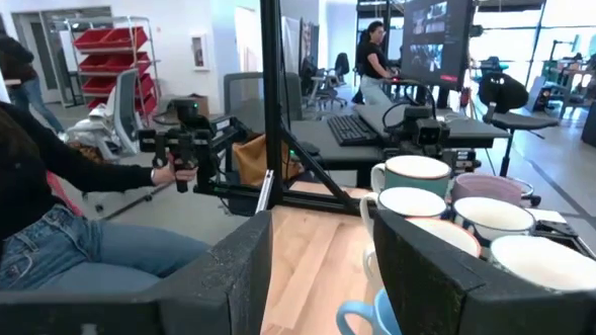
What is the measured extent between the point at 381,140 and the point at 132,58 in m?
5.026

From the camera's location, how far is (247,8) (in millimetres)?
6007

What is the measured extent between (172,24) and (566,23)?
6417 mm

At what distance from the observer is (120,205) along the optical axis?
2888 millimetres

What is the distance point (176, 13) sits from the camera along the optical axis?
18.472ft

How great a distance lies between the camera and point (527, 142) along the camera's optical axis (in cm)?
484.4

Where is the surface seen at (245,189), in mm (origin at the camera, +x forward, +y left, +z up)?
(1051, 168, -72)

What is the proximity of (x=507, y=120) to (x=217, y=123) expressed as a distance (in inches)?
96.06

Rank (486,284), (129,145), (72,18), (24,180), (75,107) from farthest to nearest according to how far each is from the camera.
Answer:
(75,107) > (72,18) > (129,145) > (24,180) > (486,284)

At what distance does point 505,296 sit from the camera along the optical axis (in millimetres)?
52

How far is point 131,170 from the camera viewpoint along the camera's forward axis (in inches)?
37.97

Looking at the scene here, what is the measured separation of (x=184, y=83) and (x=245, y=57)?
1244mm

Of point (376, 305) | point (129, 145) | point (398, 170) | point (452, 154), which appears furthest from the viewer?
point (129, 145)

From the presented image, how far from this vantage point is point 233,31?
19.442ft

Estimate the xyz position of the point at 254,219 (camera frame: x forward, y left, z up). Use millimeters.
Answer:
(98, 13, -15)

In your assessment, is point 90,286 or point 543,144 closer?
point 90,286

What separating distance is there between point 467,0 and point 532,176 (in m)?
3.387

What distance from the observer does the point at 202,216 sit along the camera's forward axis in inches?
106.75

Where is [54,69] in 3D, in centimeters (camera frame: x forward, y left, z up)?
(561.9, 424.3, 170.8)

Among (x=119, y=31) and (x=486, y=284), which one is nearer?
(x=486, y=284)

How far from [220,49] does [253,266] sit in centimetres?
636.2

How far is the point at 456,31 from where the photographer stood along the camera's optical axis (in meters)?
1.111
